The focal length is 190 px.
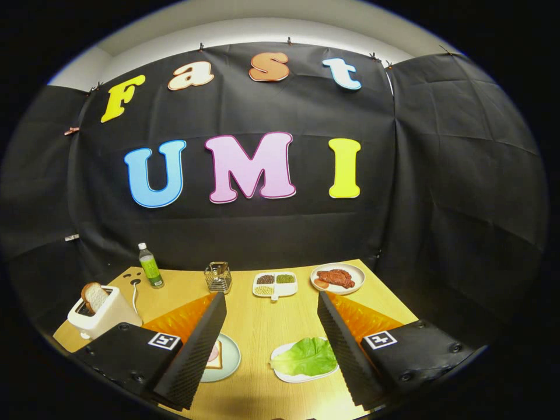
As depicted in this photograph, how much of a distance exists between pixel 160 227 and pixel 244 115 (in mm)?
675

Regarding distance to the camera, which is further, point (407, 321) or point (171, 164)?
point (171, 164)

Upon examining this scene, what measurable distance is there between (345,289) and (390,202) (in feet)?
2.04

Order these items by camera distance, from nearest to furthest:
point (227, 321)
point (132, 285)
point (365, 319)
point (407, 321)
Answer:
point (365, 319)
point (407, 321)
point (227, 321)
point (132, 285)

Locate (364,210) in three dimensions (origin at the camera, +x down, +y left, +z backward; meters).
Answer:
(-0.002, -0.409, -0.867)

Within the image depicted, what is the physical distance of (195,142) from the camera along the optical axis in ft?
2.30

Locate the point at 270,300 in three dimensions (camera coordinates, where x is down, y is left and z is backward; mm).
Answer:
(335, 30, -552)

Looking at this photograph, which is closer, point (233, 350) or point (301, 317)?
point (233, 350)

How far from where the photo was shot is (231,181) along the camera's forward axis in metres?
0.75

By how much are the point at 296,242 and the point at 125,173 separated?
2.956 feet

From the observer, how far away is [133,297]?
18.41 inches

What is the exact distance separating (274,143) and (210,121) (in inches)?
11.75

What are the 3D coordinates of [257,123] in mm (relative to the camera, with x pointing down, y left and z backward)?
(-418, 92, -724)

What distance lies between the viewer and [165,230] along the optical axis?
753 mm

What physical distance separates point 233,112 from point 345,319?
0.86 m

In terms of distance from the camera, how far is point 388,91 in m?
0.78

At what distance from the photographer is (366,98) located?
77.4 centimetres

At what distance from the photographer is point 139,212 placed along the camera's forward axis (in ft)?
2.37

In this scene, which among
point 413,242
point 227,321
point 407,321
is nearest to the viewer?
point 407,321

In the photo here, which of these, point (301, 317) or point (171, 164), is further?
point (171, 164)

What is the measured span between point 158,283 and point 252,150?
722mm

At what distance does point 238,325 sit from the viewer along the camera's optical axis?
16.64 inches

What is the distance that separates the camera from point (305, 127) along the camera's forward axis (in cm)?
75.6
